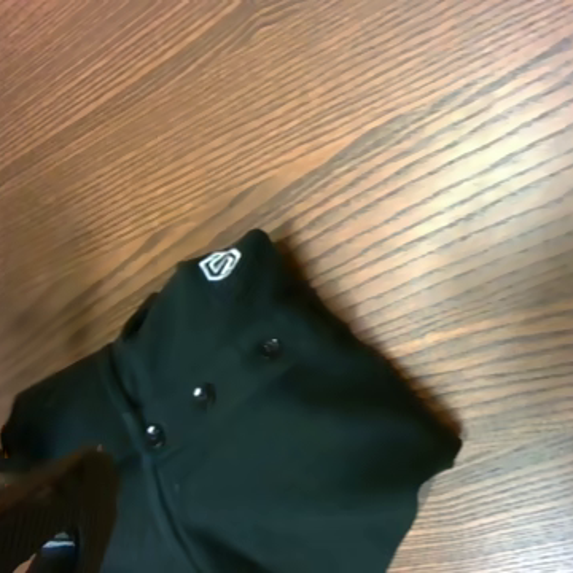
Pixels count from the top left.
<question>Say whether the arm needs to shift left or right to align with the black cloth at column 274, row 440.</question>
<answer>left</answer>
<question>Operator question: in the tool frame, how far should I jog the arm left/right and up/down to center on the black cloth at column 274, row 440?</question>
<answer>left 43mm, down 112mm</answer>
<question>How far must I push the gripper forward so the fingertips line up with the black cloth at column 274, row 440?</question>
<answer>about 137mm</answer>
